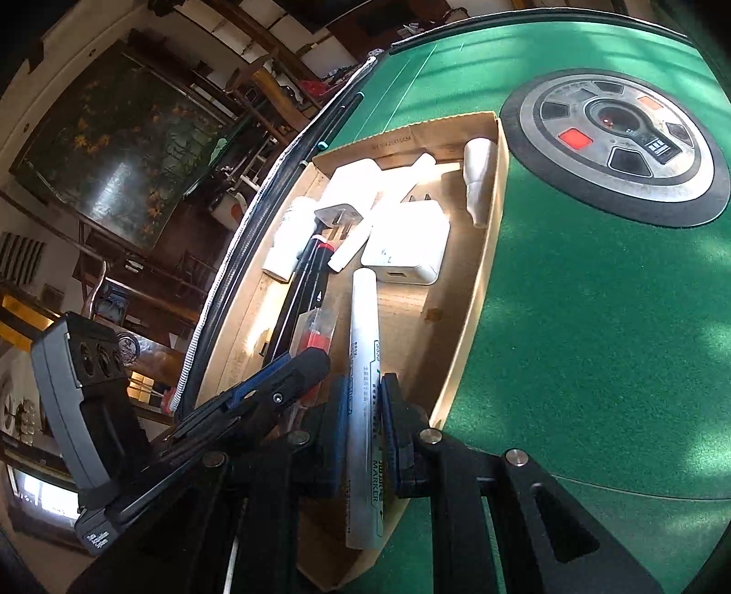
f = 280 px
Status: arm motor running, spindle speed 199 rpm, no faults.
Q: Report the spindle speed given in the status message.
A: 199 rpm
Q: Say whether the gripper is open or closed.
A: Closed around an object
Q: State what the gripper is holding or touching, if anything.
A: The gripper has a white marker between its fingers.
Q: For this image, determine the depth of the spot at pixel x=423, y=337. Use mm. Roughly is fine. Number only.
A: 159
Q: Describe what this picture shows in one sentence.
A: A black gripper is over a cardboard box of pens, white plugs and other small items on a green table, with a room in the background.
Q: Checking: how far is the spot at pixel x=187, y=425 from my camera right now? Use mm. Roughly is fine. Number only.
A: 131
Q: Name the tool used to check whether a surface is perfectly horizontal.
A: A spirit level
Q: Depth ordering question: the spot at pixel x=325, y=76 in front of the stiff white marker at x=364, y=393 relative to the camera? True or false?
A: False.
